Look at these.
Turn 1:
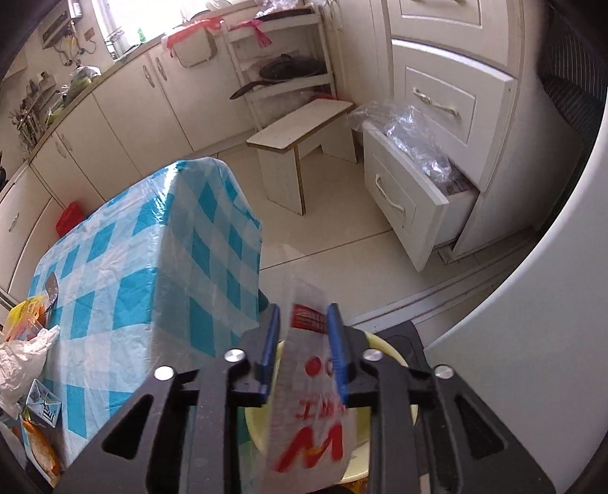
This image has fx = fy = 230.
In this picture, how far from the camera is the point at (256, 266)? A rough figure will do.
About 517 mm.
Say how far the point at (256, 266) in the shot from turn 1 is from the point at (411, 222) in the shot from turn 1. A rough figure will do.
About 348 mm.
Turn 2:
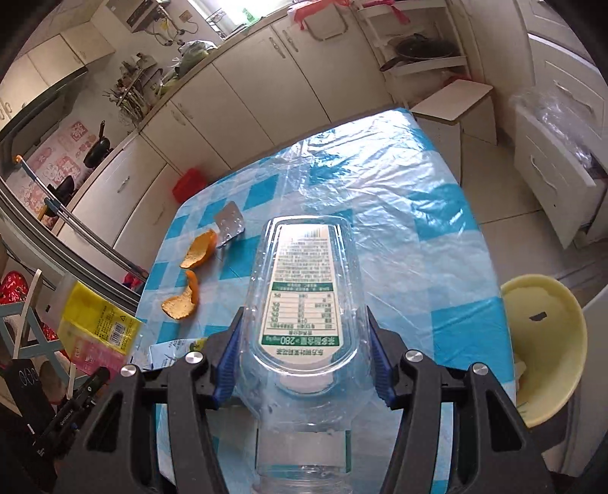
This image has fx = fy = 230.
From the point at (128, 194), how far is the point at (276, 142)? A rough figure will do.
About 963 mm.
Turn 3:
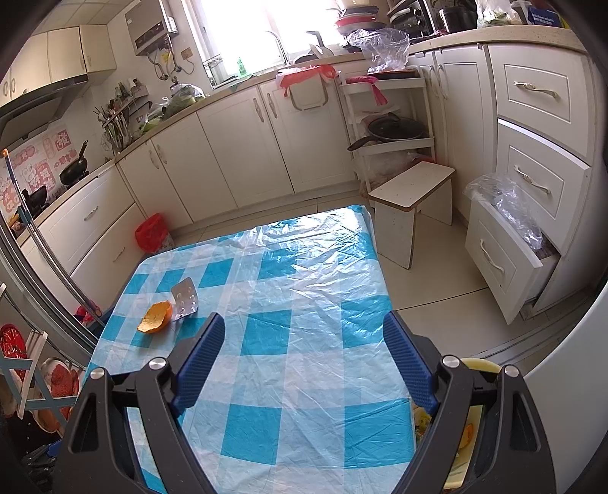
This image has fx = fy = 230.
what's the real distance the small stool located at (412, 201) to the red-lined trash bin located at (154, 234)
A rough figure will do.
About 1447 mm.
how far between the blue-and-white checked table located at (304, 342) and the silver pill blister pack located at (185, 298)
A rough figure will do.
About 206 mm.
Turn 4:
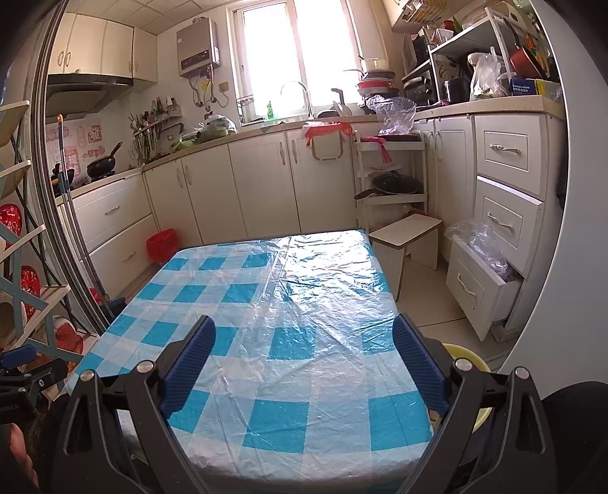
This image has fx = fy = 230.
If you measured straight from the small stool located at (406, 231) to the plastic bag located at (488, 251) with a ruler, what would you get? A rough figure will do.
About 383 mm.
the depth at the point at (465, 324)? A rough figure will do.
About 710 mm.
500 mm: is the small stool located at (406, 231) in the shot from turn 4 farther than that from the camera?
Yes.
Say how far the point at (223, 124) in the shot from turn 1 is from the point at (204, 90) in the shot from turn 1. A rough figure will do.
About 223 mm.
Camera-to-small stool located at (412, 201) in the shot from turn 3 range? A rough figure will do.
About 643 mm.
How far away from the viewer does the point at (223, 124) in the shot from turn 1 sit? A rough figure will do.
About 1009 mm.
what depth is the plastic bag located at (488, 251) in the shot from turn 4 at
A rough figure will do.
About 550 mm.
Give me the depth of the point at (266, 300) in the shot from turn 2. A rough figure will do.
About 95 mm.
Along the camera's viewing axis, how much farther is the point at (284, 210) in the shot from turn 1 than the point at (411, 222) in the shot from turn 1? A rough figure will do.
About 348 mm.
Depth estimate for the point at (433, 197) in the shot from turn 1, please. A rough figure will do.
About 341 mm.
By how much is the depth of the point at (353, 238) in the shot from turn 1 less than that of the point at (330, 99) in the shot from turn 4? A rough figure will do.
831 mm.
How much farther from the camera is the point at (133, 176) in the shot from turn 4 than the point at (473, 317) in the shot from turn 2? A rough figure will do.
1155 mm.
